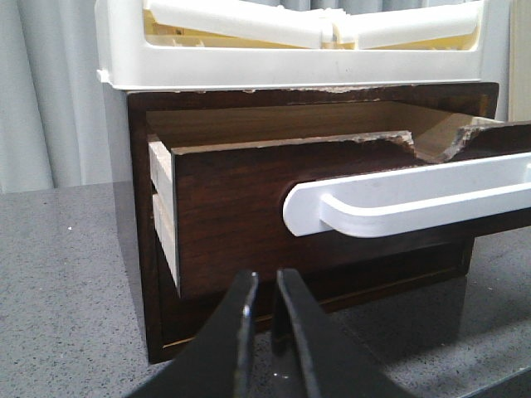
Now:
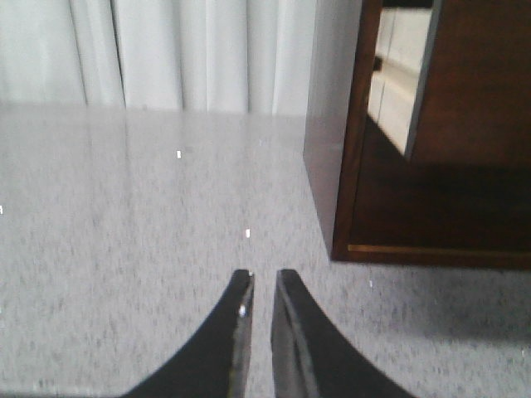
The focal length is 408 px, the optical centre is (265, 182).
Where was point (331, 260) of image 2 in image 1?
[149, 365]
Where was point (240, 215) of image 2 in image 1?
[49, 333]
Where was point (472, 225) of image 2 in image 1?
[263, 296]
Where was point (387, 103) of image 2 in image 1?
[163, 232]
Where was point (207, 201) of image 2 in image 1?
[8, 324]
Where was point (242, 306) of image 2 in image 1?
on the gripper
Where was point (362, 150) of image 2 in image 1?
[157, 259]
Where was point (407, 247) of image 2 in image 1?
hidden
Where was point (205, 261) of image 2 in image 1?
out of view
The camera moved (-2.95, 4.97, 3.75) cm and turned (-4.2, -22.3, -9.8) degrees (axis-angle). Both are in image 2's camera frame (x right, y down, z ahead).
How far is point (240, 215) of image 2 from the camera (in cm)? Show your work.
Same point in image 1: (49, 333)
Lens distortion: small
Corrected for the turn = (49, 333) rotated by (4.2, 22.3, 9.8) degrees = (210, 263)
Parallax in y = 263 - 215 = 48 px
Pixels from centre = 263 - 182 = 81 px
Depth = (focal length · move down - pixels from centre · move ahead) / parallax = (408 · 4.97 - 81 · 3.75) / 48 = (2027.76 - 303.75) / 48 = 1724.01 / 48 = 35.9 cm
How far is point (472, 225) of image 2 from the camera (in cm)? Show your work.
Same point in image 1: (263, 296)
Lens distortion: small
Corrected for the turn = (263, 296) rotated by (4.2, 22.3, 9.8) degrees = (409, 283)
Parallax in x = 409 - 472 = -63 px
Pixels from centre = 409 - 265 = 144 px
Depth = (focal length · move right - pixels from centre · move ahead) / parallax = (408 · (-2.95) - 144 · 3.75) / (-63) = (-1203.6 - 540) / (-63) = -1743.6 / (-63) = 27.7 cm
